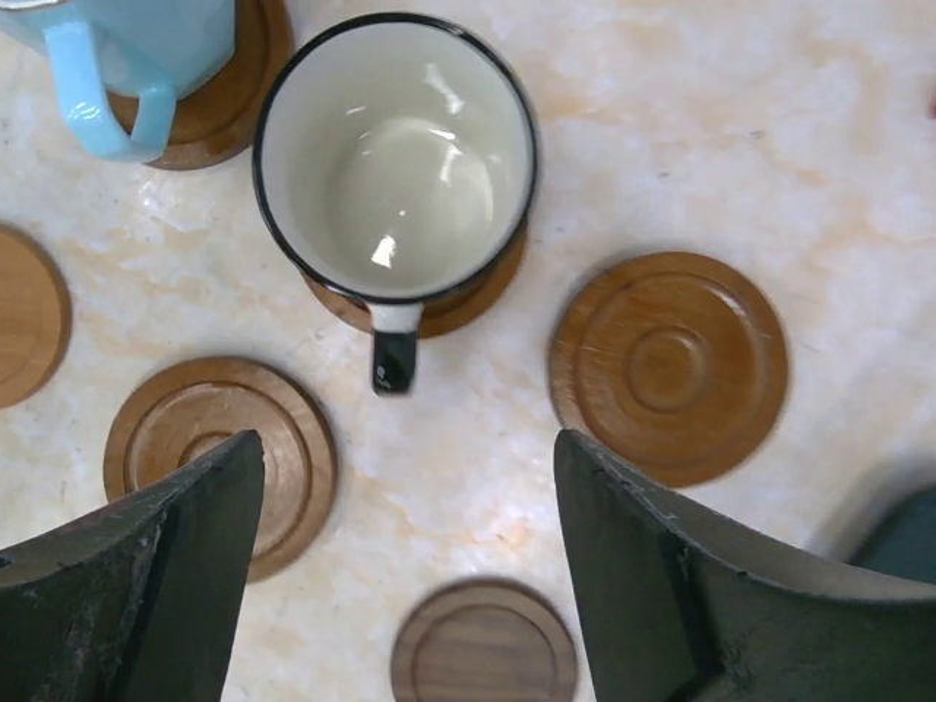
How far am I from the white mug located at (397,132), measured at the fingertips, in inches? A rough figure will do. roughly 5 inches
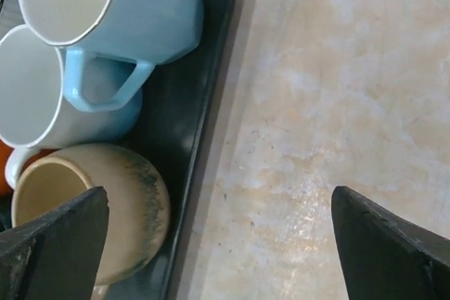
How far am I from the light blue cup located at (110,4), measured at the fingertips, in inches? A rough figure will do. roughly 5 inches
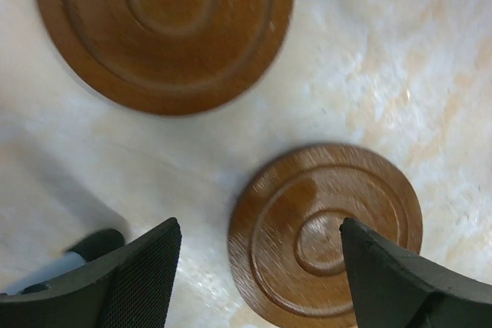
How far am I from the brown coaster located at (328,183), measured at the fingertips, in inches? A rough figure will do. roughly 2 inches
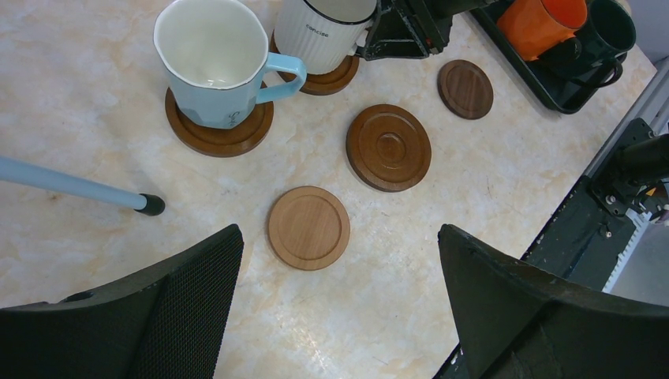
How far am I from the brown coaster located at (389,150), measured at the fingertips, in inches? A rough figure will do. roughly 11 inches
